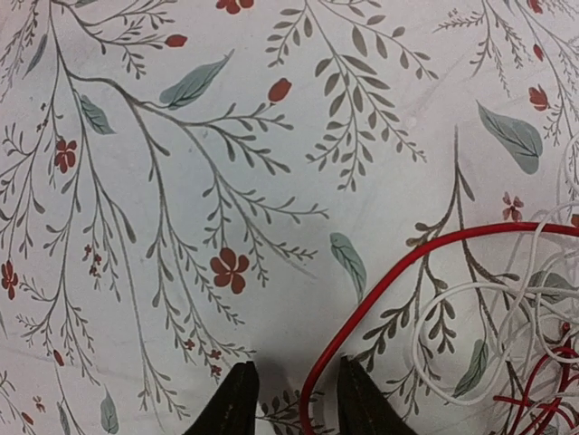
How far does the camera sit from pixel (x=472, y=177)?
about 3.7 in
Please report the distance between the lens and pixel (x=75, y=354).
about 4.1 in
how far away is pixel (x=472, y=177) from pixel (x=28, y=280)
about 7.5 in
